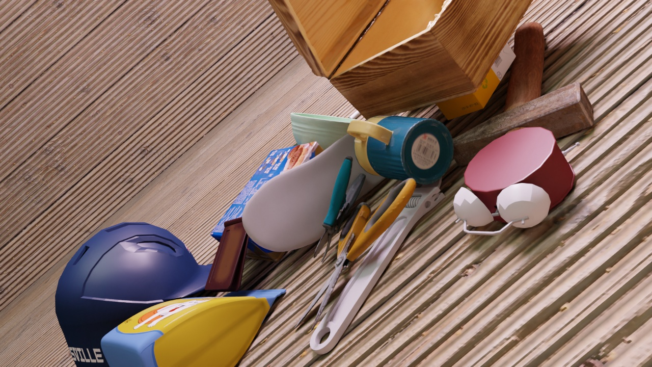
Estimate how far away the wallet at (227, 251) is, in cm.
71.3
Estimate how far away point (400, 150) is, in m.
0.54
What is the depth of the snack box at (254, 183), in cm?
81.4
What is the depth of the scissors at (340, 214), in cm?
63.8
